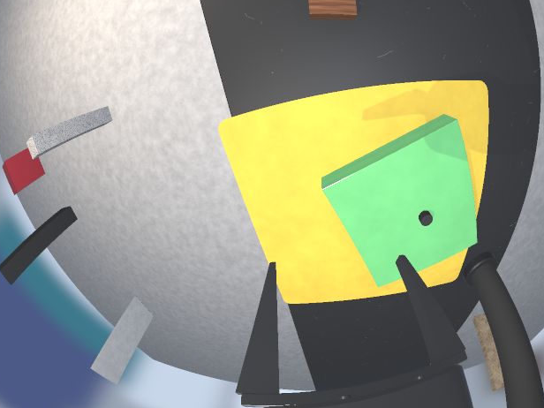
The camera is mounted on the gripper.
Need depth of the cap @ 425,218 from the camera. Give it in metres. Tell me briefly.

Close to 0.265 m.

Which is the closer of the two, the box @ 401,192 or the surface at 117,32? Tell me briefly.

The closer one is the box @ 401,192.

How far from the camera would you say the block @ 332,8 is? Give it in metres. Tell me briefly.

The block @ 332,8 sits about 0.178 m away.

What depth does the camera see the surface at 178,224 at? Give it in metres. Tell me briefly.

Roughly 1.442 m.

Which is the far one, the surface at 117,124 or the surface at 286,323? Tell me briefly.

The more distant is the surface at 286,323.

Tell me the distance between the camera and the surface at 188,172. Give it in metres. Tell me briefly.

Estimated at 1.215 m.

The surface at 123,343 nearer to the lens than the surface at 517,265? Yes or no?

No.

